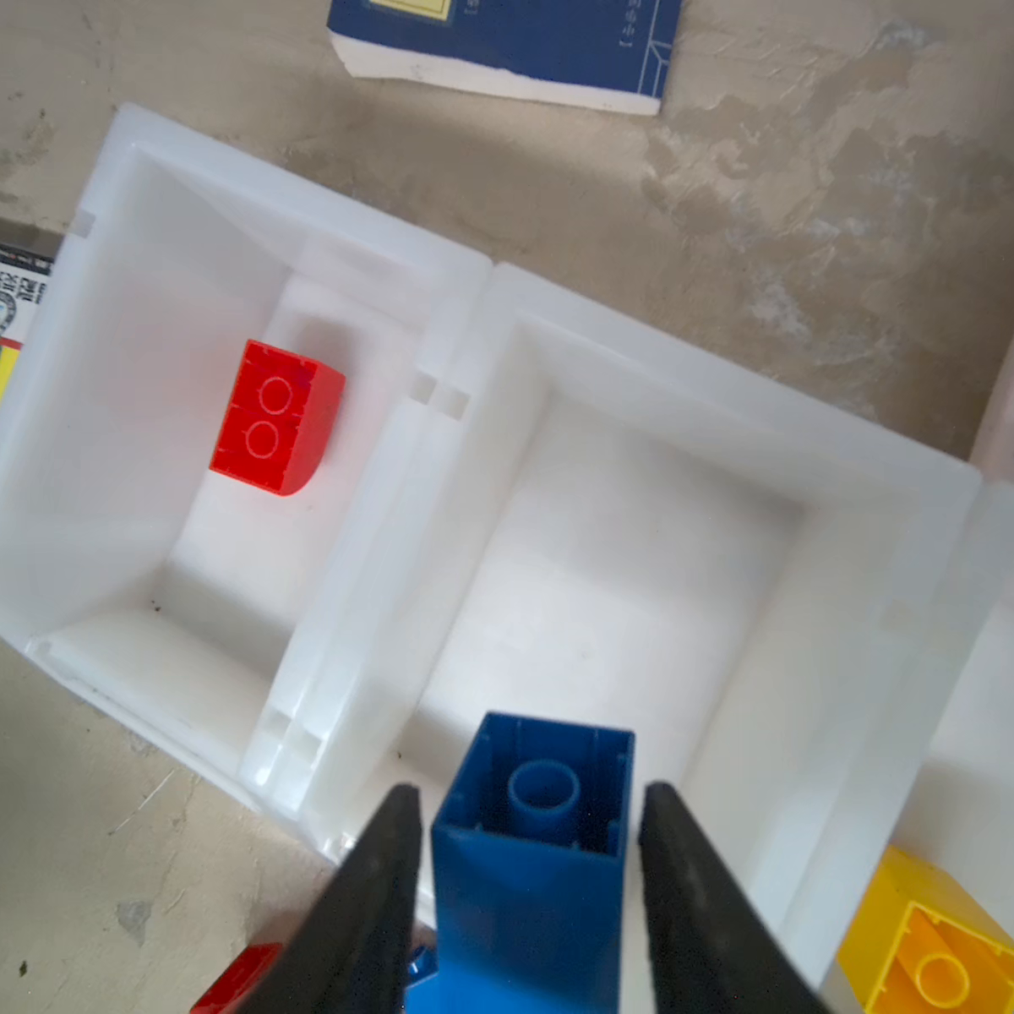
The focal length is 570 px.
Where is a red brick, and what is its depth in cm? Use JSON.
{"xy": [275, 419], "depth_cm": 20.9}
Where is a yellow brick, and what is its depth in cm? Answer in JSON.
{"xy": [932, 939], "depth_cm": 15.4}
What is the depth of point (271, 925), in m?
0.227
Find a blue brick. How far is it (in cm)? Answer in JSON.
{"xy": [533, 843], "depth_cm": 8.7}
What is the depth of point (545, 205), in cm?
22.3
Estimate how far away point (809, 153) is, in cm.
20.9
